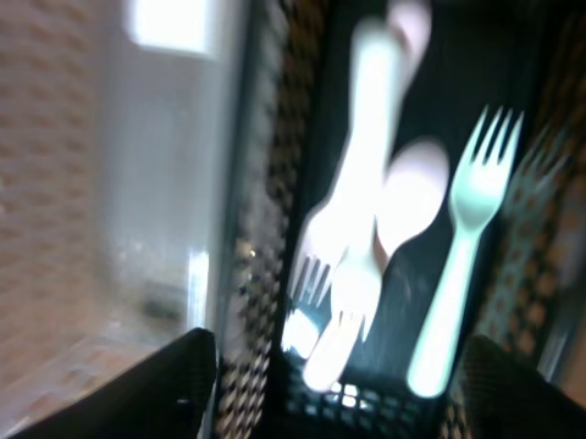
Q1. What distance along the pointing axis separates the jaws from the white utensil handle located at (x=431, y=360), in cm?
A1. 9.9 centimeters.

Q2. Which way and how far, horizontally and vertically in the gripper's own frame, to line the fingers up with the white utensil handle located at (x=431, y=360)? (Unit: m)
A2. 0.053 meters to the right; 0.095 meters down.

